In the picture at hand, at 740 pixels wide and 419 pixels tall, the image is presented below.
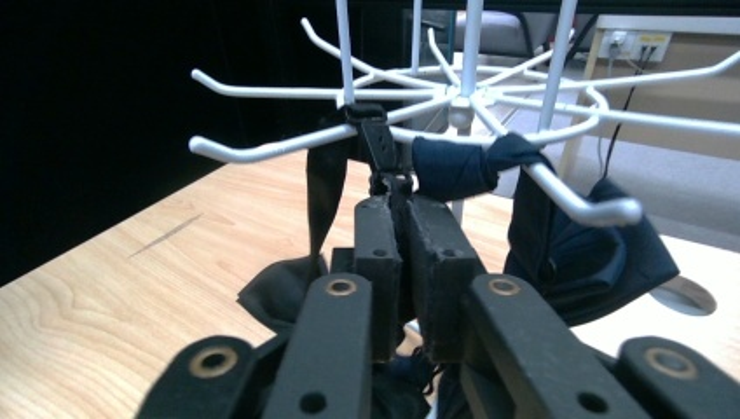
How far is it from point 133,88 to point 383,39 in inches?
31.23

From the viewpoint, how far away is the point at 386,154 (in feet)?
0.390

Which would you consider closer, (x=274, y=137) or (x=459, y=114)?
(x=459, y=114)

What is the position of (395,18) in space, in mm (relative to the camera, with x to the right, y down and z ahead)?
(93, -657, 1292)

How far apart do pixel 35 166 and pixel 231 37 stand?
0.656 m

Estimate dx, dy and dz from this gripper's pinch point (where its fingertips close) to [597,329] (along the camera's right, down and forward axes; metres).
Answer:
(0.170, 0.085, 0.181)

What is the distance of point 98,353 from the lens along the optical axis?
0.296 meters

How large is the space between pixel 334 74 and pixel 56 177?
88.5cm

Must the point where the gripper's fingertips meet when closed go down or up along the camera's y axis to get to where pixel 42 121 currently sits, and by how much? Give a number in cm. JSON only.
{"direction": "up", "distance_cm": 20.7}

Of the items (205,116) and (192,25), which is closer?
(192,25)

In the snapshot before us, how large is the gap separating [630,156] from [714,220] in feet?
1.709

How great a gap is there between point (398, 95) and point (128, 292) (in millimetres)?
331

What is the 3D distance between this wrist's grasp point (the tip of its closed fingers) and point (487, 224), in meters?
0.318

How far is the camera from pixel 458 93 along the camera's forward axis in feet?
0.498

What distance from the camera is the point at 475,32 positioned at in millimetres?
139

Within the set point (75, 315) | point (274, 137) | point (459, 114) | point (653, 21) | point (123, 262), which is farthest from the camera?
point (274, 137)

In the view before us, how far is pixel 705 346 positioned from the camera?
27.6 cm

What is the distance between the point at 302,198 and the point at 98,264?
0.224 meters

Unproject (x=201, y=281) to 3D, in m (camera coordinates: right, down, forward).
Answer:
(-0.157, 0.068, 0.356)

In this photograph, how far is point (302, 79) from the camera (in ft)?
4.470

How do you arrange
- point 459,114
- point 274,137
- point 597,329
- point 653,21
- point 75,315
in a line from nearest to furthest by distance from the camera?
point 459,114 < point 597,329 < point 75,315 < point 653,21 < point 274,137

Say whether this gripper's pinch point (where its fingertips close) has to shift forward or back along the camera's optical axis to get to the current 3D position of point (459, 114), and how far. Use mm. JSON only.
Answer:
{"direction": "forward", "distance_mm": 34}

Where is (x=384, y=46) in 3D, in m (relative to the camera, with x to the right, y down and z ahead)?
(0.059, -0.576, 1.328)

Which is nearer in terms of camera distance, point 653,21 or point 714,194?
point 653,21

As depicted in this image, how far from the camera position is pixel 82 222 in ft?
3.165

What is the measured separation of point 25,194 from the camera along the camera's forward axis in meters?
0.846

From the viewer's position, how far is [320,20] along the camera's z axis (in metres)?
1.273
